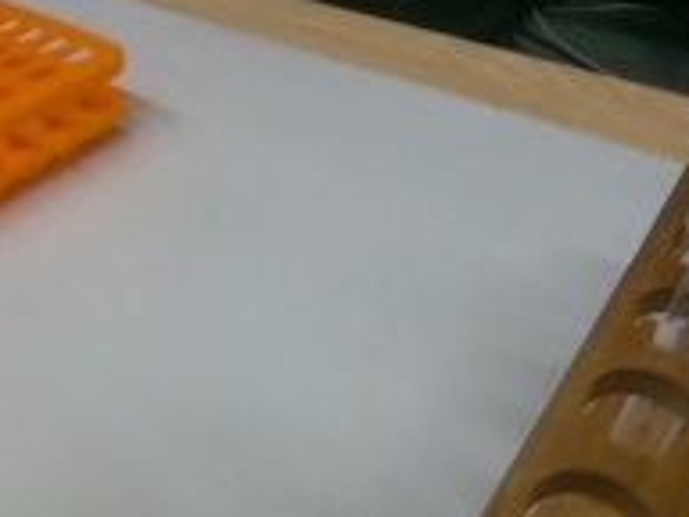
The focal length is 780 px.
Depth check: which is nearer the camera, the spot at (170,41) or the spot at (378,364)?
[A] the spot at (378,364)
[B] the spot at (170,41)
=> A
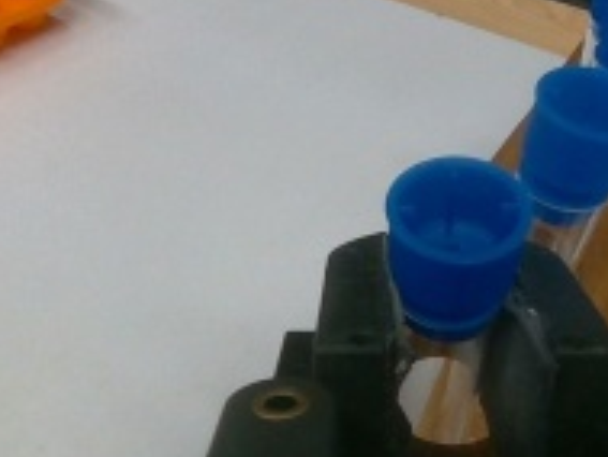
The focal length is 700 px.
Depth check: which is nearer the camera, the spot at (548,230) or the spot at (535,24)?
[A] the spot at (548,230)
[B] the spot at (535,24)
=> A
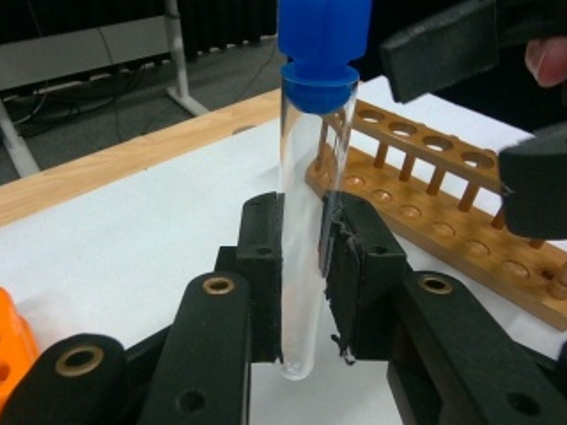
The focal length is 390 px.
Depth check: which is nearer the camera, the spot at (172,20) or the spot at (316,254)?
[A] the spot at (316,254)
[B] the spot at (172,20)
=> A
